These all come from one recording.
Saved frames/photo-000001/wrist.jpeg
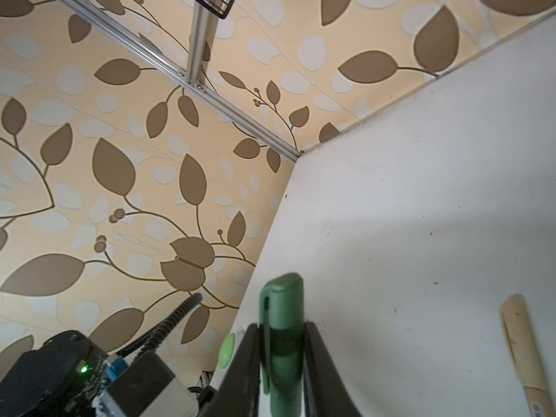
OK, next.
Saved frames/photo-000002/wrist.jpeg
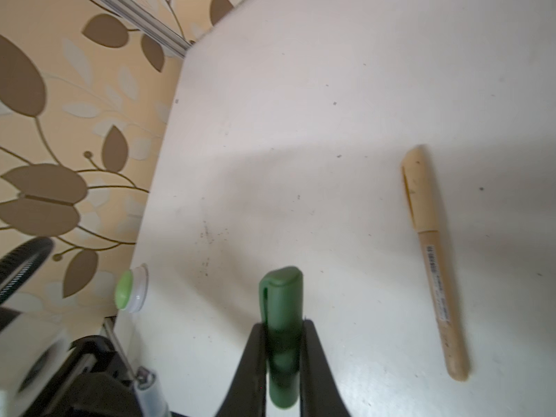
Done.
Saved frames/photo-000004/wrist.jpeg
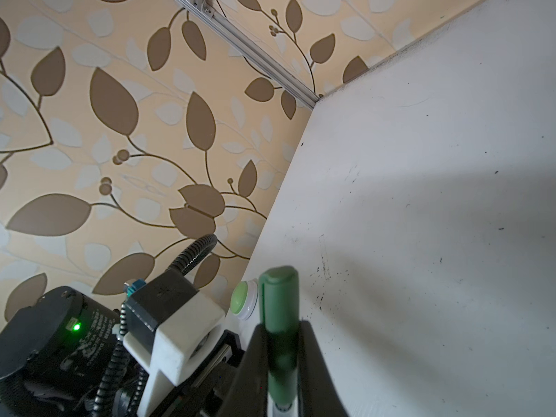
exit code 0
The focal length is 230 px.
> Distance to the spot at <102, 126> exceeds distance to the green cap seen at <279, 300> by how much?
About 505 millimeters
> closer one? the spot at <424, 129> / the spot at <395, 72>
The spot at <424, 129>
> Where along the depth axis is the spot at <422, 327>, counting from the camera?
About 237 millimeters
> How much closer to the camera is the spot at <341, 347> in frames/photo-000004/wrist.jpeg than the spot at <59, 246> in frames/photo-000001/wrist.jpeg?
290 millimeters
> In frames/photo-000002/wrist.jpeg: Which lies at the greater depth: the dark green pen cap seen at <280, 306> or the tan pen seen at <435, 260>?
The tan pen
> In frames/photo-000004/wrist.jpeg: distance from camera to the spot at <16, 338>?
About 169 millimeters
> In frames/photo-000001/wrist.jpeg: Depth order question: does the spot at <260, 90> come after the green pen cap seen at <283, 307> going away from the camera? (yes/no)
Yes
